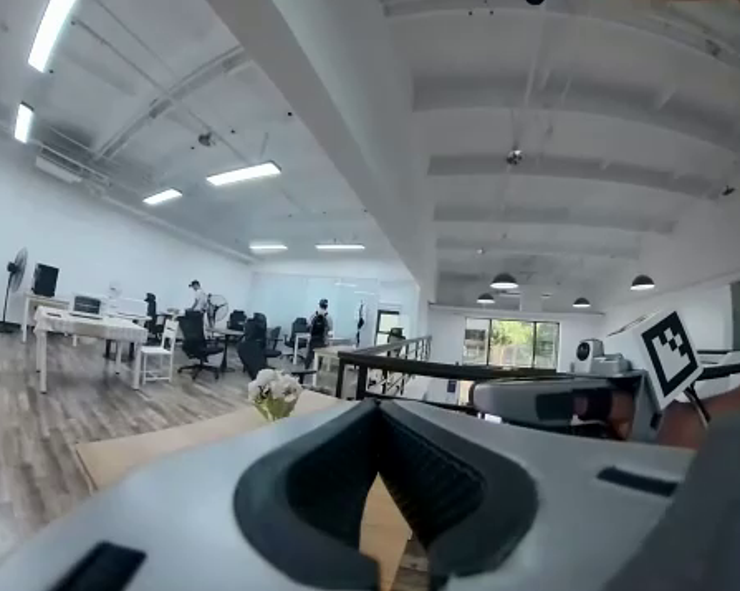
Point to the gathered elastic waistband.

not in frame

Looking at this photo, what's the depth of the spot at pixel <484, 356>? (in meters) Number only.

5.20

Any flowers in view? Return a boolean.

true

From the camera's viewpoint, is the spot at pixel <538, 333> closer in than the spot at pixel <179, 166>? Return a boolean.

false

